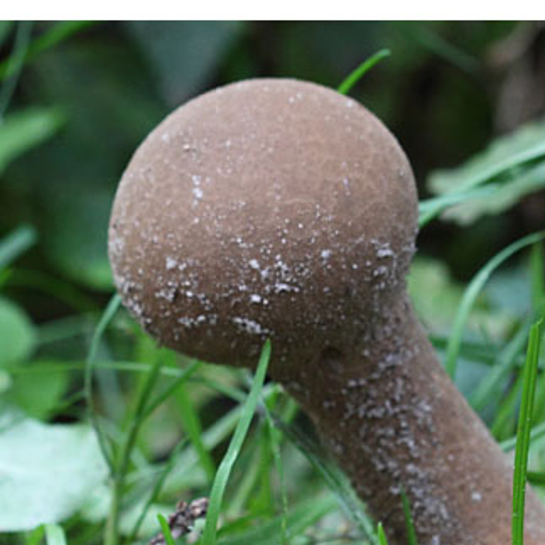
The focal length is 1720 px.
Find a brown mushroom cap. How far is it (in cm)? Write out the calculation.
Location: (262, 221)
Endpoints: (117, 285), (407, 161)
Size in the image = sqrt((407 - 117)^2 + (285 - 161)^2) = 315 px
Actual size ≈ 6.1 cm
Distance from the camera = focal length * actual size / size in the image = 1720 * 6.1 / 315 = 33.3 cm
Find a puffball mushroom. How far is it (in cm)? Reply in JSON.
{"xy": [333, 328], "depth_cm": 33.7}
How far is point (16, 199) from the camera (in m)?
0.641
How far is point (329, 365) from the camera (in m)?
0.350
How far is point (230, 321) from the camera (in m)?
0.332
